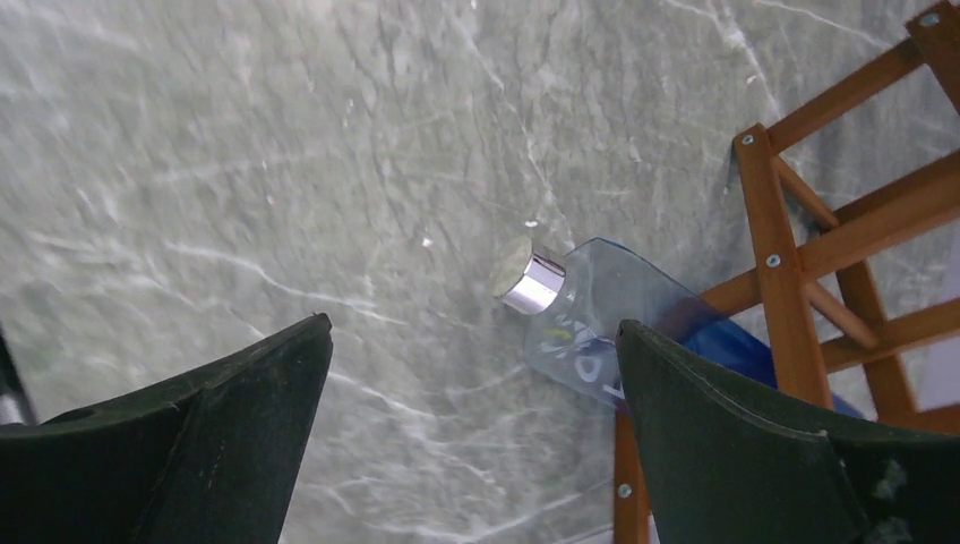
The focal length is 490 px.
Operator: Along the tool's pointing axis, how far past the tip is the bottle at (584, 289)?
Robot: 6.7 cm
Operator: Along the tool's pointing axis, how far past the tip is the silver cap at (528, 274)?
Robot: 6.1 cm
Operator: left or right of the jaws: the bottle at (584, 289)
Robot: right
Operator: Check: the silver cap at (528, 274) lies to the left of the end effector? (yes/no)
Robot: no
